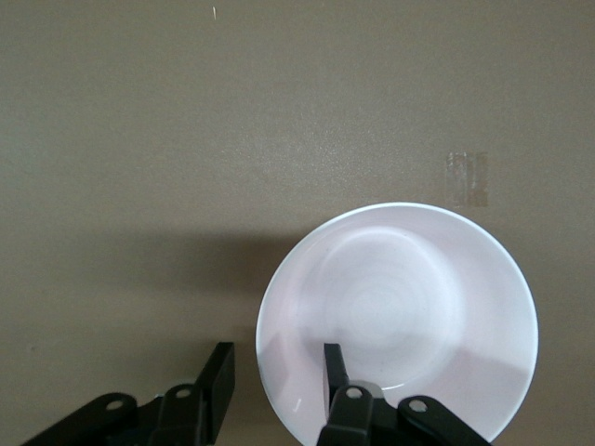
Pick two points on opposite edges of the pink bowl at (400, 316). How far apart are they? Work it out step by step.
True size ≈ 11.9 cm
Edge pixels: (257, 326), (537, 319)
Size in the image = √((537 - 257)² + (326 - 319)²) = 280 px
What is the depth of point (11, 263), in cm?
19.4
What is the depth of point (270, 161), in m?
0.191
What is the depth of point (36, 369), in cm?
19.7
